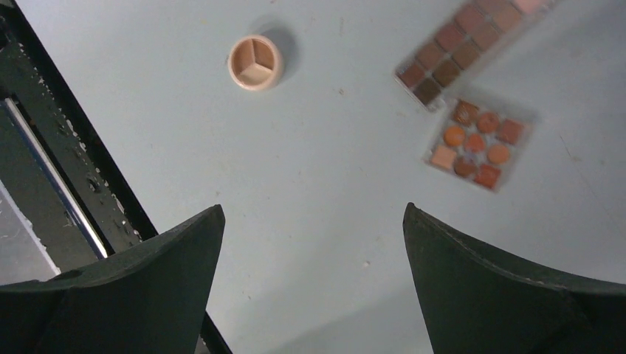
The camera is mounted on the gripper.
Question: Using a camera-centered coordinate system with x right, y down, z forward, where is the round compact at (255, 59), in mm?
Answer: (-55, -107, 289)

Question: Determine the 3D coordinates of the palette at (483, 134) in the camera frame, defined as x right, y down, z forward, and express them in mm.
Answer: (149, -38, 279)

